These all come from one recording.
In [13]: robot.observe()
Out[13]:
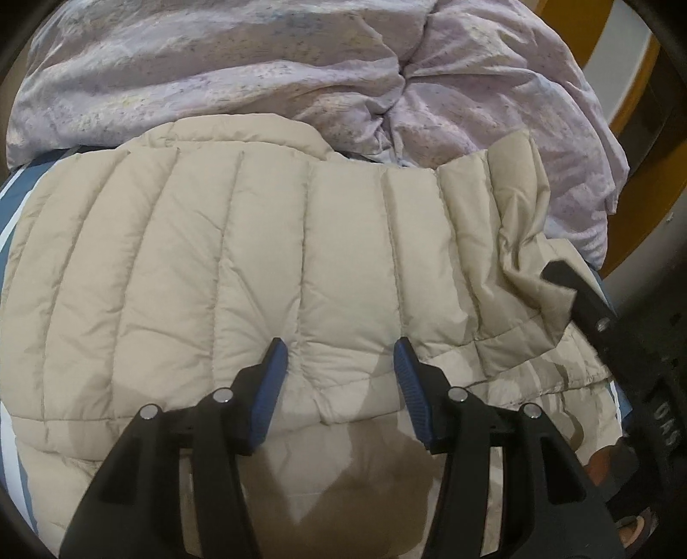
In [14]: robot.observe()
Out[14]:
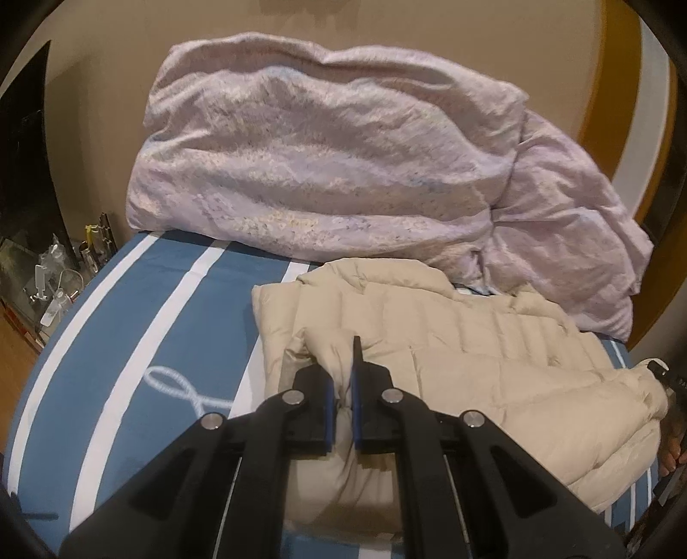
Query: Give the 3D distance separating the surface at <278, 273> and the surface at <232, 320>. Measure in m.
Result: 0.100
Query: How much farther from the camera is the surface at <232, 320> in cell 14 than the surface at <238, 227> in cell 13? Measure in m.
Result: 0.143
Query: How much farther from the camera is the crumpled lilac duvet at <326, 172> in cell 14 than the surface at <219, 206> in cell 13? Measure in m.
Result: 0.187
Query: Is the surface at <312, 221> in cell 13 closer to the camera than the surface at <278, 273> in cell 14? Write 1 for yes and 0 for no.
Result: 1
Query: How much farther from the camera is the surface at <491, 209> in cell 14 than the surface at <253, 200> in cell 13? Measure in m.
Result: 0.256
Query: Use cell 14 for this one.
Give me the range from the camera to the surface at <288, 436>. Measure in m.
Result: 0.062
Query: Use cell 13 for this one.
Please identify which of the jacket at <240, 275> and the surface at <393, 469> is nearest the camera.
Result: surface at <393, 469>
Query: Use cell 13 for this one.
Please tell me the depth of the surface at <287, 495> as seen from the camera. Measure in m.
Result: 0.075
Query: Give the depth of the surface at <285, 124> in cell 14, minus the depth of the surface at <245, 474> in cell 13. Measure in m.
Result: 0.233
